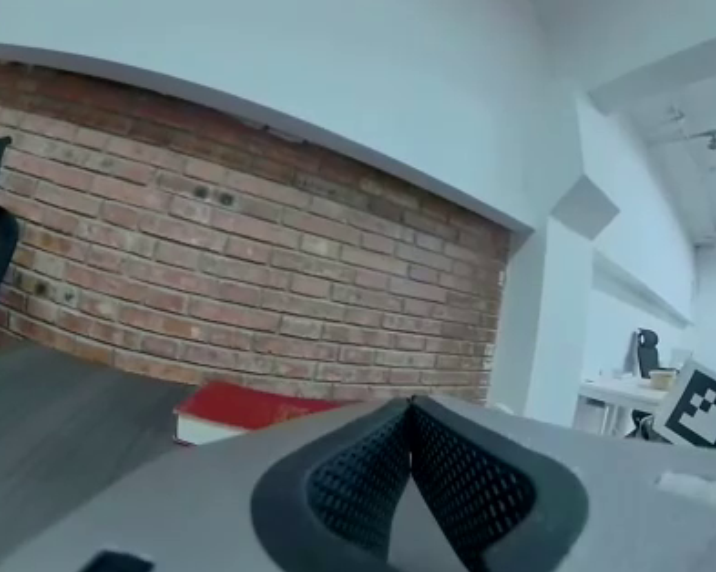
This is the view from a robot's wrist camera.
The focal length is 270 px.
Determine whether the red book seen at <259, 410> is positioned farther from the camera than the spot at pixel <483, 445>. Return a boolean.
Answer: True
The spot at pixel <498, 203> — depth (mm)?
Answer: 890 mm
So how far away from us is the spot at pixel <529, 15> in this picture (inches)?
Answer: 40.1 in
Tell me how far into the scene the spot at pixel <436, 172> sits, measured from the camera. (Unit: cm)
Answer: 79.4 cm
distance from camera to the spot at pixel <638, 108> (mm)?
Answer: 1396 mm
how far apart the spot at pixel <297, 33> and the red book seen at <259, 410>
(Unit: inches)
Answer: 37.5 in
